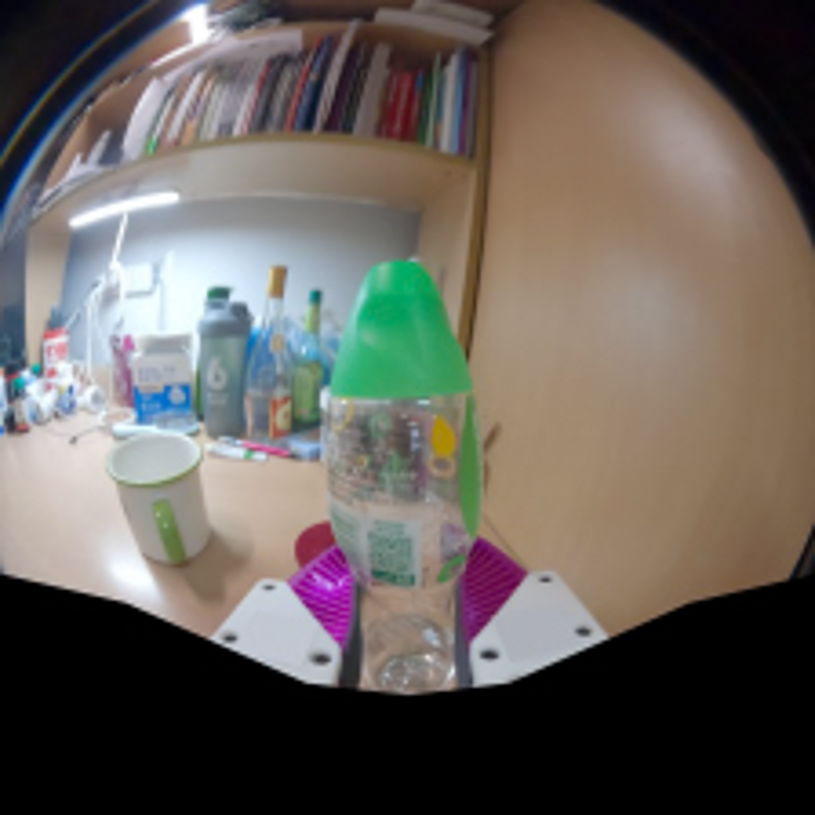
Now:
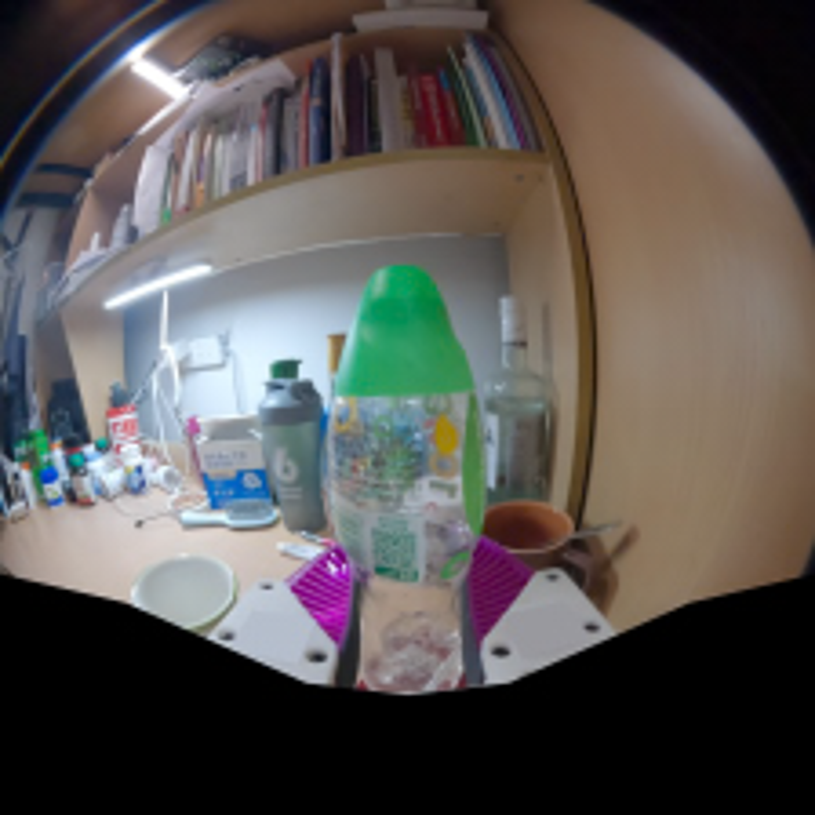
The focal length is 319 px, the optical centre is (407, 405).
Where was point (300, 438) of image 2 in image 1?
[232, 350]
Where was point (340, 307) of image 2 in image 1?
[272, 246]
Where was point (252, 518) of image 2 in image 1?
[177, 428]
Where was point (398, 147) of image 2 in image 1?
[365, 132]
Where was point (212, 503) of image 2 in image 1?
[139, 417]
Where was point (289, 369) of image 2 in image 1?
[223, 294]
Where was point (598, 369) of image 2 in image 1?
[474, 318]
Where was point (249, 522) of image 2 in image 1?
[174, 431]
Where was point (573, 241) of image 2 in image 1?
[474, 227]
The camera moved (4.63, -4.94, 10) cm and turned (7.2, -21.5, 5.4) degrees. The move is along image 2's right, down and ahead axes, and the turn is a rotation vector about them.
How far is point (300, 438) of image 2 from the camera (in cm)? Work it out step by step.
Same point in image 1: (232, 350)
Lens distortion: too large to triangulate
Estimated depth ≈ 39.4 cm
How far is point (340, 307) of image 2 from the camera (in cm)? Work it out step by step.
Same point in image 1: (272, 246)
Lens distortion: too large to triangulate
Estimated depth ≈ 64.6 cm
